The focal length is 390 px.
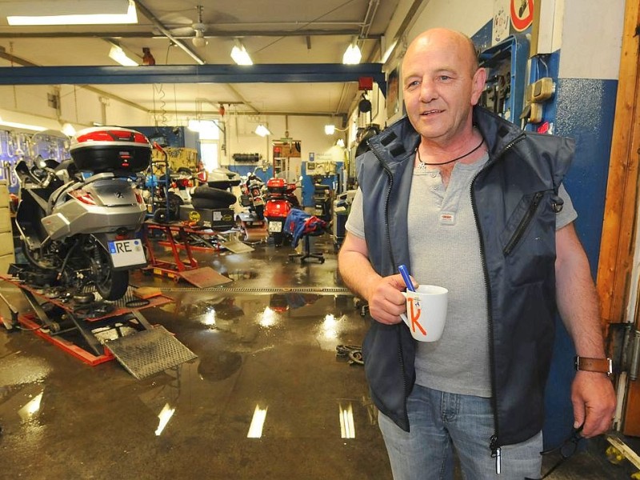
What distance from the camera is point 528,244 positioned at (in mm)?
927

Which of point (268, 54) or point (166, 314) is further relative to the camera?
point (268, 54)

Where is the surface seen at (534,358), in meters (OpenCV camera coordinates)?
(0.54, 0.30, 0.97)

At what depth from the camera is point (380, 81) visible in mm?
6254

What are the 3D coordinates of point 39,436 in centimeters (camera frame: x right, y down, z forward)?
(-153, 107, 211)

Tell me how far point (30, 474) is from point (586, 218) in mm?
2879

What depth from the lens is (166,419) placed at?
2260 millimetres

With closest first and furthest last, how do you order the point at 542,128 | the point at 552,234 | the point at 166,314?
1. the point at 552,234
2. the point at 542,128
3. the point at 166,314

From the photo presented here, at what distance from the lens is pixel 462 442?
106cm

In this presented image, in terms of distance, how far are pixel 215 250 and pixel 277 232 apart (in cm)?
119

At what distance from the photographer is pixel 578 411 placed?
102cm

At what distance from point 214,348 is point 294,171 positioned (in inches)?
504

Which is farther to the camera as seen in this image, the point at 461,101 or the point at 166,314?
the point at 166,314

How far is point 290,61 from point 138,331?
7.57 m

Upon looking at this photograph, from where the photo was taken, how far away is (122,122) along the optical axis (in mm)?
13289

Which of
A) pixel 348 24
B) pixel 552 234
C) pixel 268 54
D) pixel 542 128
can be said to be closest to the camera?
pixel 552 234

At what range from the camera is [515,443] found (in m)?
0.98

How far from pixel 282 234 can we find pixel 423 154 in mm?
6512

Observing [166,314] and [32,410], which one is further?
[166,314]

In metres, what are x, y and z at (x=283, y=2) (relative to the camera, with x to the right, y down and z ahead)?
(-0.53, -3.46, 5.64)

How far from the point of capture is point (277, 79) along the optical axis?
629 cm

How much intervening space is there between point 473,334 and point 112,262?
273 centimetres

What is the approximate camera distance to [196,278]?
5105 mm
